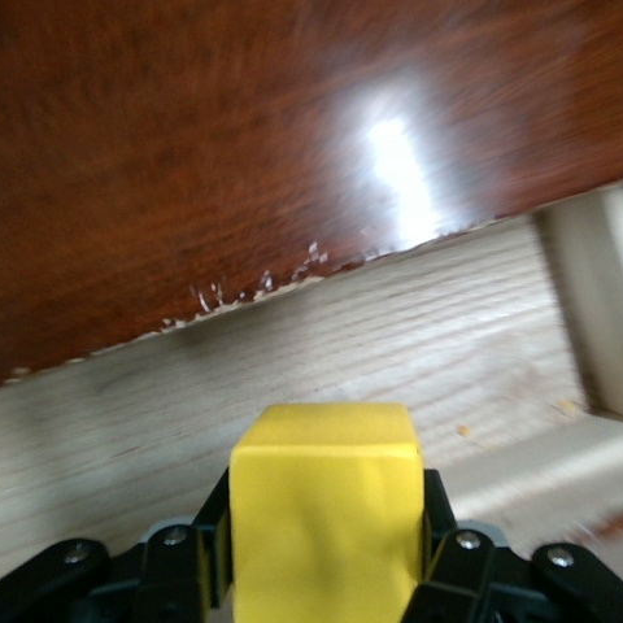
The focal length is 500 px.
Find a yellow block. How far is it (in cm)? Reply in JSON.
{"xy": [327, 476], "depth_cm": 13.0}
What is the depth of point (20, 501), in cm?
22.3
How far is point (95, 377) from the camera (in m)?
0.226
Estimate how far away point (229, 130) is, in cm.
14.9
